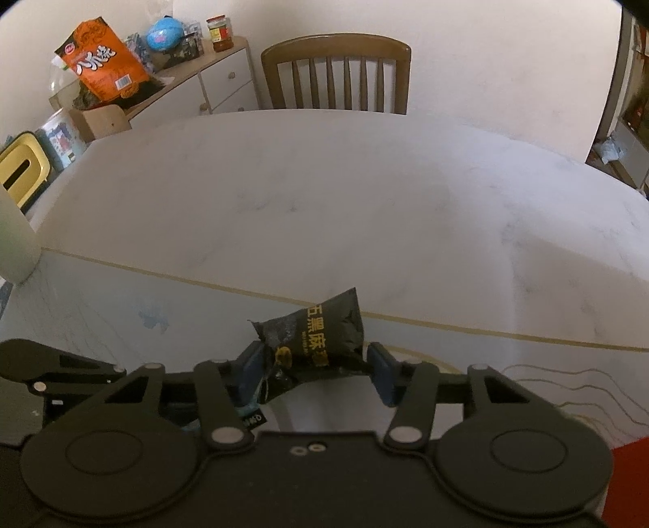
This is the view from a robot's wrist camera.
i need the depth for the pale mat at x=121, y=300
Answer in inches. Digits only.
7.0
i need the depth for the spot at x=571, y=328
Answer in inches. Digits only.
6.6
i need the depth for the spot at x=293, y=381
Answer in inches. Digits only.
5.5
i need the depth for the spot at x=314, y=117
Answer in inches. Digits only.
13.3
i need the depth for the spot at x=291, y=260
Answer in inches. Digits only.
7.8
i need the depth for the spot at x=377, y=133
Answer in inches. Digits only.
12.1
